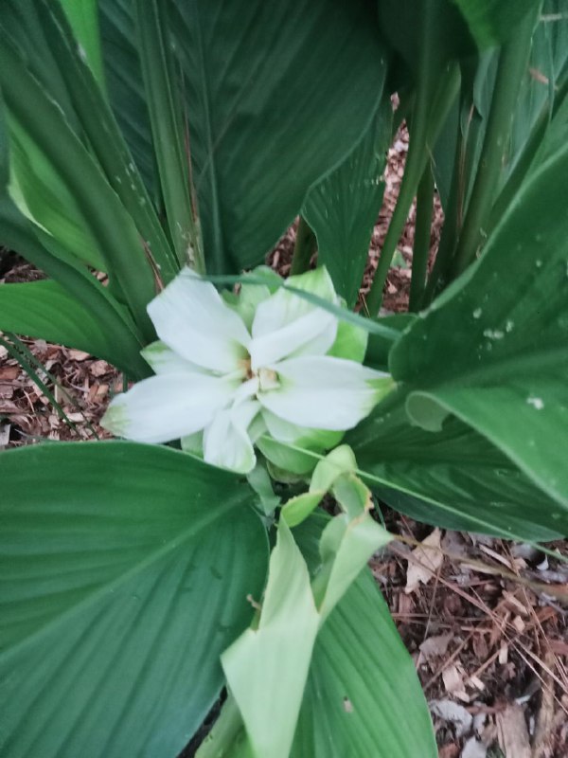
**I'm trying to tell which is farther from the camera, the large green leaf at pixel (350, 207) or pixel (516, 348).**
The large green leaf at pixel (350, 207).

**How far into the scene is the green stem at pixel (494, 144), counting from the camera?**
Approximately 50.1 cm.

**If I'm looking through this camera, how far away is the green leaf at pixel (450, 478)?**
Approximately 48.1 cm.

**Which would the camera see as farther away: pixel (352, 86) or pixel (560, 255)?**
Pixel (352, 86).

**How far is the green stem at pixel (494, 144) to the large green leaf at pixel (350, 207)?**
Approximately 10.6 cm.

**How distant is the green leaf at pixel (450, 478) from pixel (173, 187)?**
Approximately 21.0 cm.

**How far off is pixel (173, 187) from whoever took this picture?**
Approximately 47.0 cm.

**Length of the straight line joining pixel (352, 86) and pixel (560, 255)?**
Approximately 20.3 cm.

